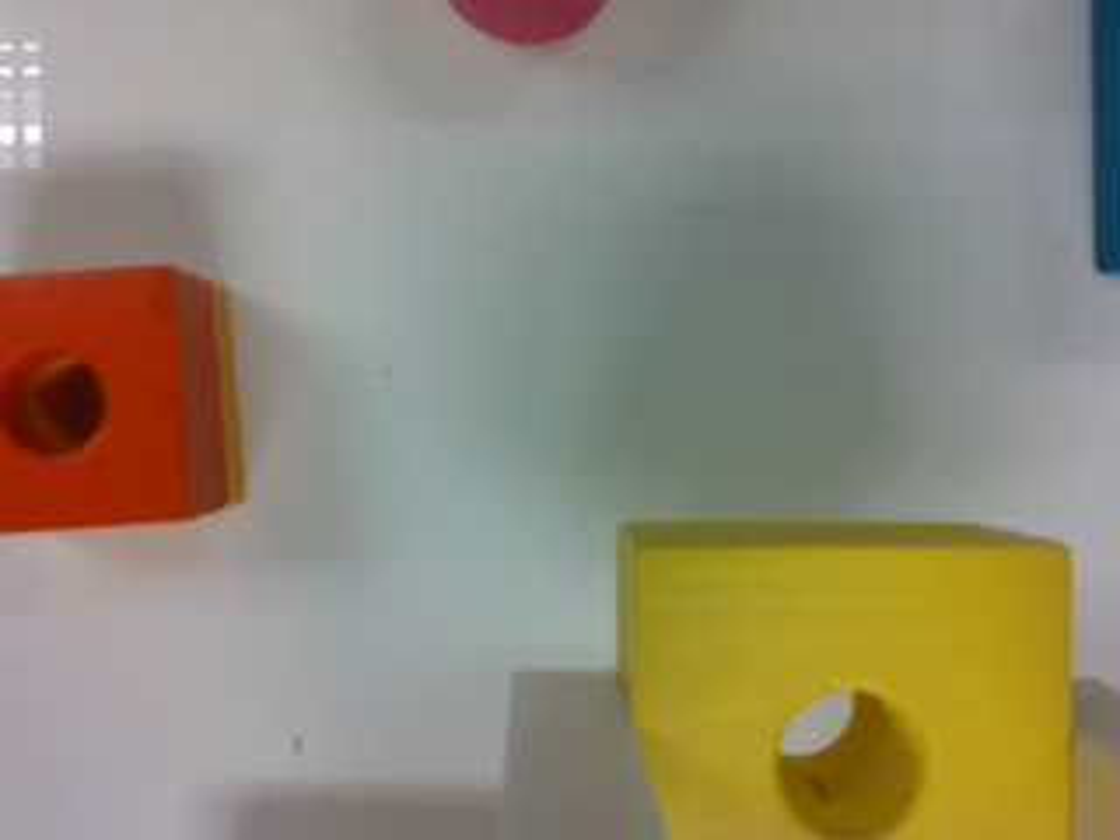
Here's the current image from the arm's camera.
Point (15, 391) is 2.7 cm above the table.
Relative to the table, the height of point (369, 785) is 0.0 cm.
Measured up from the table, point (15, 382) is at 2.8 cm.
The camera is 19.8 cm above the table.
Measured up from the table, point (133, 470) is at 3.0 cm.
